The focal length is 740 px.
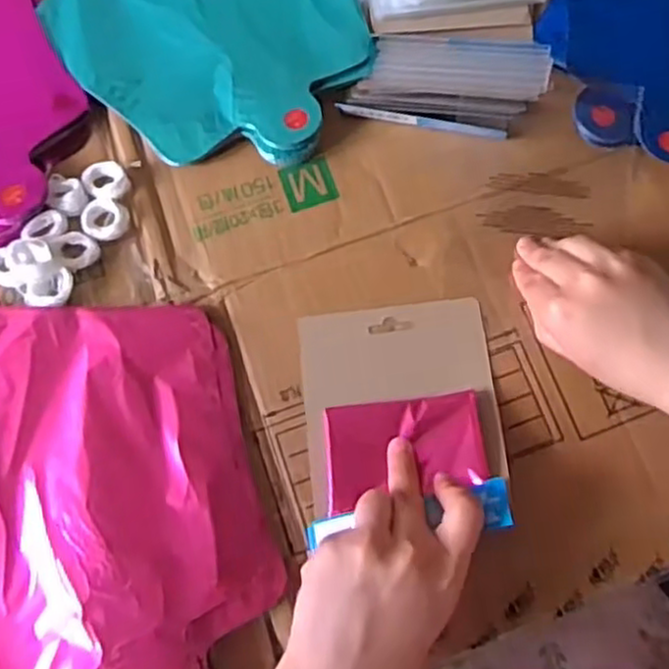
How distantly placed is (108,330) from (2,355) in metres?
0.06

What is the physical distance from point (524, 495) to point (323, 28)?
33.7cm

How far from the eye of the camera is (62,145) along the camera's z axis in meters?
0.50

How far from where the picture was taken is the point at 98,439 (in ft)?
1.46

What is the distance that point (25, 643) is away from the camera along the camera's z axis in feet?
1.38

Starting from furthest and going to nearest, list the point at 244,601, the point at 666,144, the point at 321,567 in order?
the point at 666,144
the point at 244,601
the point at 321,567

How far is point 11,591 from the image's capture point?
1.415 feet

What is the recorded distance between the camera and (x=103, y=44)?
51.8 centimetres

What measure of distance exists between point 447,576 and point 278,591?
108 mm

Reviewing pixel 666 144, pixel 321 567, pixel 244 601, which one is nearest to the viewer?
pixel 321 567

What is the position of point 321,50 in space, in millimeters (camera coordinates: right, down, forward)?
(-9, -195, 494)

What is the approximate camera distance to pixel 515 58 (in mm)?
490

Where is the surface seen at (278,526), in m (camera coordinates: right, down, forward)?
(-0.031, 0.109, 0.438)

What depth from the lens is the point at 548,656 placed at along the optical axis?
556 millimetres

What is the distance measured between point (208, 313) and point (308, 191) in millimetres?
103

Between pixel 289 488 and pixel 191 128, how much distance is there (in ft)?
0.79

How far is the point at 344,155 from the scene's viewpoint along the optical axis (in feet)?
1.61

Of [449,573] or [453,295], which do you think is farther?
[453,295]

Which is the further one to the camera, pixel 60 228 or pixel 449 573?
pixel 60 228

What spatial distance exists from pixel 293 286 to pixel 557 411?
0.18 meters

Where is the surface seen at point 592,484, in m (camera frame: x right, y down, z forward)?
(0.155, 0.089, 0.441)

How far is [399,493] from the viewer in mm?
407
